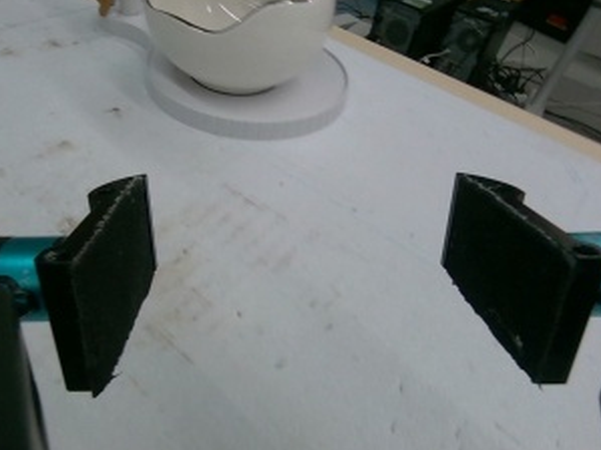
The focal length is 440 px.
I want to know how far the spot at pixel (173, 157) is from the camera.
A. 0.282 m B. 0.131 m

A.

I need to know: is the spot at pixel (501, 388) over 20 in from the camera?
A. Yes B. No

B.

